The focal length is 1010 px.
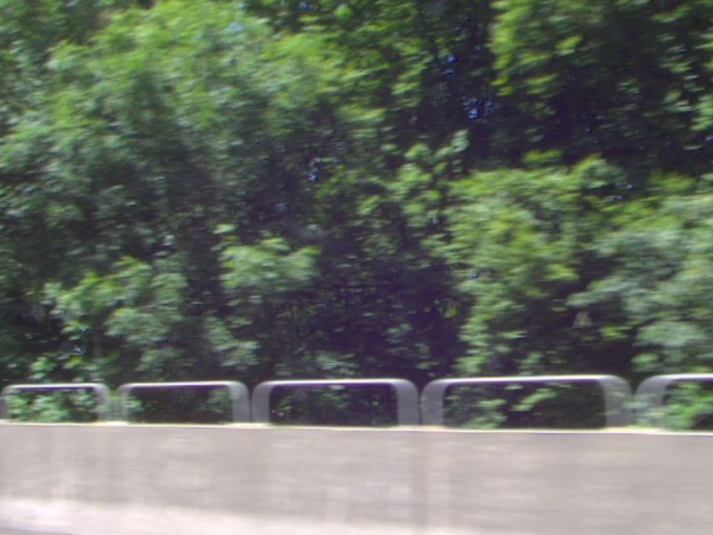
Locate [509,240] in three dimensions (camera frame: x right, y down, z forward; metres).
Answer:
(2.61, -0.42, 17.30)

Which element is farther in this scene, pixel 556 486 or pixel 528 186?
pixel 528 186

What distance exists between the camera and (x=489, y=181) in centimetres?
2025

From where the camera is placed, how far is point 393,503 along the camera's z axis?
848cm

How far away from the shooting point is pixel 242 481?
9.43m

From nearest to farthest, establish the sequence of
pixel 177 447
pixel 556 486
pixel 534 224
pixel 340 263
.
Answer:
pixel 556 486 → pixel 177 447 → pixel 534 224 → pixel 340 263

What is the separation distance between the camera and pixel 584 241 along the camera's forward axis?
656 inches

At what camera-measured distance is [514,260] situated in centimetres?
1779

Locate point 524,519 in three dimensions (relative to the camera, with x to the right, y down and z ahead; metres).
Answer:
(1.33, 1.90, 7.77)

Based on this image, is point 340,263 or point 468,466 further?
point 340,263

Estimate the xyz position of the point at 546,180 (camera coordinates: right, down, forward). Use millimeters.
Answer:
(3207, -1381, 17194)

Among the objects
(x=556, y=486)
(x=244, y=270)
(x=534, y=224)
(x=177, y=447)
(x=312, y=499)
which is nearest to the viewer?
(x=556, y=486)

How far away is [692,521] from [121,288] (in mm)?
10161

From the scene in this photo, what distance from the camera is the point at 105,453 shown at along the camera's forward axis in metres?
10.5

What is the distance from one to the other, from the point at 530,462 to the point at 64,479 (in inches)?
215

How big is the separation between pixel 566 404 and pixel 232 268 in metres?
6.01

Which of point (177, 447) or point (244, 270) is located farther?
point (244, 270)

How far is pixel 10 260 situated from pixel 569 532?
12.7 metres

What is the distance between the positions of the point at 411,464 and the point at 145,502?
3158 mm

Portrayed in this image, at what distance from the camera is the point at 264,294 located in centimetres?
1577

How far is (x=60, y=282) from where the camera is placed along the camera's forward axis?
61.5 ft

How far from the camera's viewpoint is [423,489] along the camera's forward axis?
8323 mm

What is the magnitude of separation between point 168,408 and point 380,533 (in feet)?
31.8
